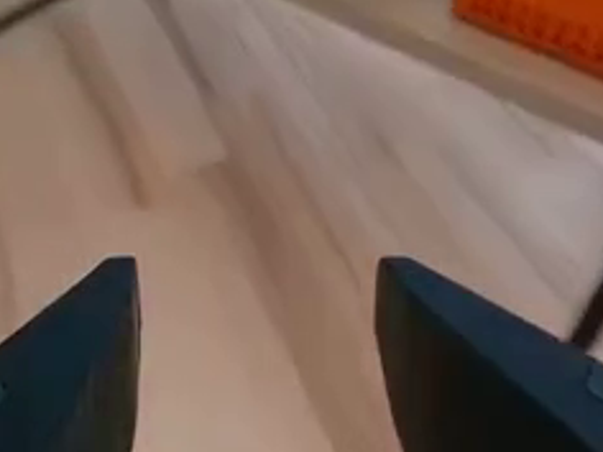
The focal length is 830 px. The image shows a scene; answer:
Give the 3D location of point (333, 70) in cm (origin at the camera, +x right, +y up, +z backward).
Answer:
(2.0, 10.4, -55.3)

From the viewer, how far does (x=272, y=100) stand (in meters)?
0.52

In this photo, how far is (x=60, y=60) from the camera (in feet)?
1.71

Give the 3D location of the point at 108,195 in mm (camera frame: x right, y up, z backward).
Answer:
(-106, 17, -441)

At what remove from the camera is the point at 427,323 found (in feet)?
0.30

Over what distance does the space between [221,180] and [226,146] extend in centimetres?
3.0

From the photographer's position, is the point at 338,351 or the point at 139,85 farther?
the point at 139,85

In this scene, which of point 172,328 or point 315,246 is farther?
point 315,246

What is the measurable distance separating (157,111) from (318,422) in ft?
0.73

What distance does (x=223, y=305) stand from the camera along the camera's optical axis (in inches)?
15.86

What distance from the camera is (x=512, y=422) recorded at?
7.6 cm

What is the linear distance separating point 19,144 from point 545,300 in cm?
29.4

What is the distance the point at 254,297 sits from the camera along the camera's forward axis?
1.339 ft

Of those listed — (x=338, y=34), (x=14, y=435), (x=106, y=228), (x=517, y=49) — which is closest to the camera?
(x=14, y=435)

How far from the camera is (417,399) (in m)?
0.10

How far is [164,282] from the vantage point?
40.7cm

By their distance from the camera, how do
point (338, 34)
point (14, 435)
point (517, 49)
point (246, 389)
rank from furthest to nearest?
point (338, 34)
point (246, 389)
point (517, 49)
point (14, 435)

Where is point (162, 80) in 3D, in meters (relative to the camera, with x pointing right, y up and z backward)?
(-0.090, 0.093, -0.519)

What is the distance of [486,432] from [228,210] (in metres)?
0.37

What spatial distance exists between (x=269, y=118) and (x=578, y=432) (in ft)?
1.47

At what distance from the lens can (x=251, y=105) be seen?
1.681 feet

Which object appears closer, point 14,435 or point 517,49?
point 14,435
